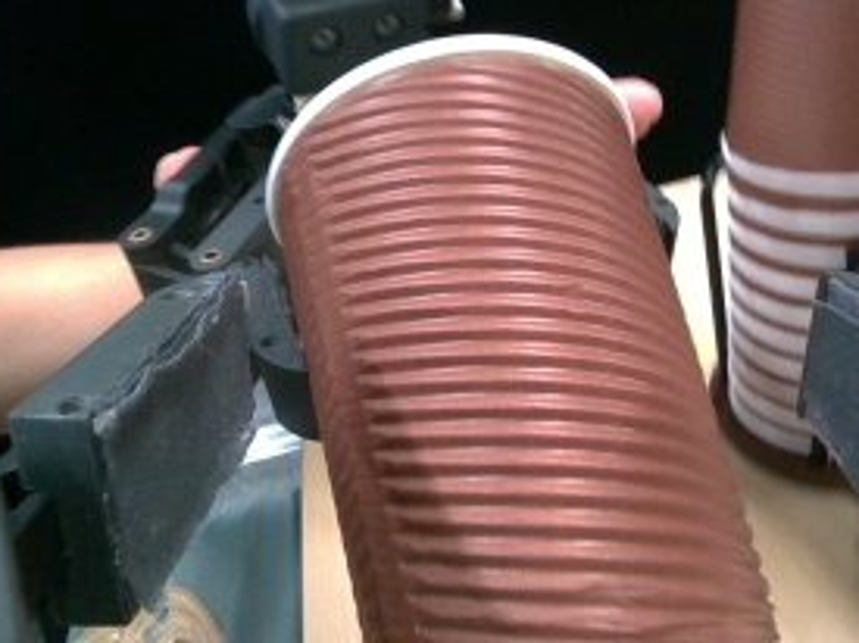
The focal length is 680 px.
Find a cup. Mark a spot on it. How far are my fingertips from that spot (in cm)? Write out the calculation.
Where the fingertips would meet: at (523, 307), depth ≈ 11.2 cm
Cup: at (513, 363), depth ≈ 9.9 cm
Ahead = object depth − fingertip depth = 9.9 − 11.2 = -1.3 cm
Right of the fingertips ≈ -0.2 cm
Down from the fingertips ≈ 0.7 cm
Distance = √(ahead² + right² + down²) = √((-1.3)² + (-0.2)² + 0.7²) = 1.5 cm
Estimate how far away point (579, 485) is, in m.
0.093
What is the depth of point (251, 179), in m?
0.195
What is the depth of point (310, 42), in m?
0.185
